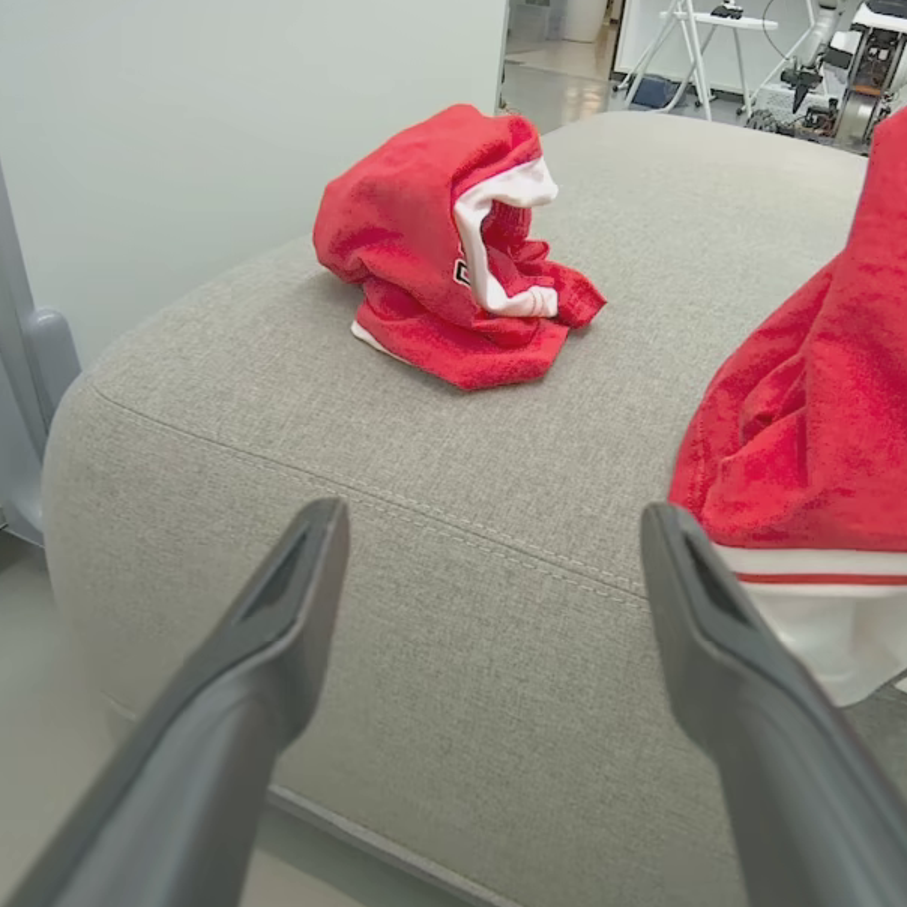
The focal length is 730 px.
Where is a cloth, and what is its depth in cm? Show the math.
Location: (475, 308)
Endpoints: (402, 133), (503, 384)
Size in pixels = √((503 - 402)² + (384 - 133)²) = 271 px
Physical size ≈ 14.1 cm
Distance from the camera = focal length × physical size / size in pixels = 730 × 14.1 / 271 = 38.0 cm
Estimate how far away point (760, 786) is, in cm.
7.4
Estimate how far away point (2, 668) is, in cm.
64.9
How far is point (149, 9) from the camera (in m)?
0.64
